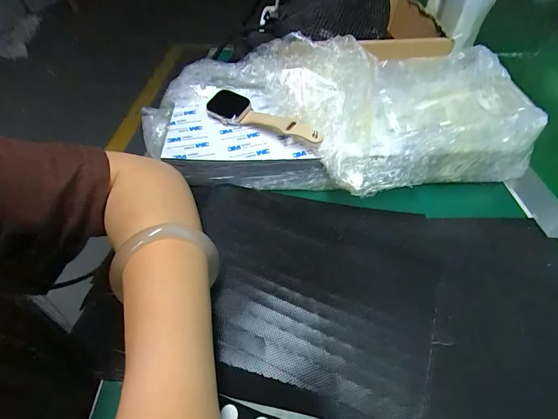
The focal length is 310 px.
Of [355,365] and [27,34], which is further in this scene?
[27,34]

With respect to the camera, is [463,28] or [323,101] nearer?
[323,101]

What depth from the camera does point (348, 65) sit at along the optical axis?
0.972 ft

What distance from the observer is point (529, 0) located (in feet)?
3.921

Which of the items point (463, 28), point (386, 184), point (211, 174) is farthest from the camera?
point (463, 28)

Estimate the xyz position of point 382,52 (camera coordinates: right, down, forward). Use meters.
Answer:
(0.112, -0.170, 0.333)

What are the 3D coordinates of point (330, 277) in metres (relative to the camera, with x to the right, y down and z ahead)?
(0.049, 0.064, 0.289)

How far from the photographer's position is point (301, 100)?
0.307 metres

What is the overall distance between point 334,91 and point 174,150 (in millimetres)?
163

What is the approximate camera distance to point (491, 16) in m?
1.221

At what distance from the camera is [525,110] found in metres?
0.269

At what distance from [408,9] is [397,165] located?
1.327 ft

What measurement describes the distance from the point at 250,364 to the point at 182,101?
0.264 meters

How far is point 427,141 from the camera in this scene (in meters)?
0.268

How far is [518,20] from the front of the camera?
49.16 inches

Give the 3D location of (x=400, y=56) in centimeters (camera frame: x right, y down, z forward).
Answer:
(13.4, -16.9, 34.1)

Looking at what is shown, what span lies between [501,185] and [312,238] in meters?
0.200

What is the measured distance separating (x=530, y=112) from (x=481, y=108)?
1.45 inches

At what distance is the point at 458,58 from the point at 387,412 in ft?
1.176

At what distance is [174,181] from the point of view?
244mm

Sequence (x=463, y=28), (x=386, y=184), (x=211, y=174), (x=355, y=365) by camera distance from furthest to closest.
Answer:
(x=463, y=28) > (x=211, y=174) > (x=386, y=184) > (x=355, y=365)

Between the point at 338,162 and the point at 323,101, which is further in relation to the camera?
the point at 323,101

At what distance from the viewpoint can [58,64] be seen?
0.458m
